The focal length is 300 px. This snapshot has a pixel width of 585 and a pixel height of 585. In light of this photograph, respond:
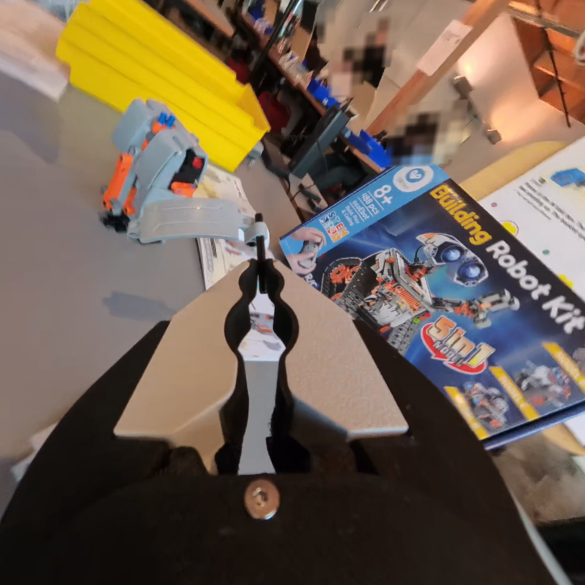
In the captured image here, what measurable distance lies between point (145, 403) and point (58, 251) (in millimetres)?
235

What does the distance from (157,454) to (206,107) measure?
0.512 m

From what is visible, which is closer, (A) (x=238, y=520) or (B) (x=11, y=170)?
(A) (x=238, y=520)

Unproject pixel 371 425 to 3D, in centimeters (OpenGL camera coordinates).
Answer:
(1.7, -2.9, -6.8)

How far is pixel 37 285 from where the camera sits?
20.4 cm

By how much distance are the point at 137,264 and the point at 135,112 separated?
0.129m

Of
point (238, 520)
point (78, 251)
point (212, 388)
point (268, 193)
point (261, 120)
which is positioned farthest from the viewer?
point (268, 193)

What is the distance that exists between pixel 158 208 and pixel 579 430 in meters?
0.417

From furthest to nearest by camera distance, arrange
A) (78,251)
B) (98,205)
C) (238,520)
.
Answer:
(98,205)
(78,251)
(238,520)

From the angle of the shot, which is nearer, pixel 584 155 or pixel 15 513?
pixel 15 513

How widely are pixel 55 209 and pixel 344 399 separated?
0.307 m

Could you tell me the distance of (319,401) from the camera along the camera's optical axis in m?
0.072

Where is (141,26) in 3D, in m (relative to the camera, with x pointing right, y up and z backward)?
(-0.265, 0.463, -0.498)

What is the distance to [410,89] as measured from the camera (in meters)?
3.223

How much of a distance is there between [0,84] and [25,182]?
0.163 meters

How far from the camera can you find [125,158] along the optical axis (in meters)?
0.232

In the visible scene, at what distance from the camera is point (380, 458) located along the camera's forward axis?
0.062 metres

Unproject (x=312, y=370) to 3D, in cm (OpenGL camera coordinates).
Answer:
(0.5, -2.0, -8.0)

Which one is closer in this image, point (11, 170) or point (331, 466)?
point (331, 466)

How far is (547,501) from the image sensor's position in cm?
226.9

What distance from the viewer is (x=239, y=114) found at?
469mm

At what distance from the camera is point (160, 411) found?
66mm

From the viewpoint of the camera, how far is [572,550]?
60.04 inches
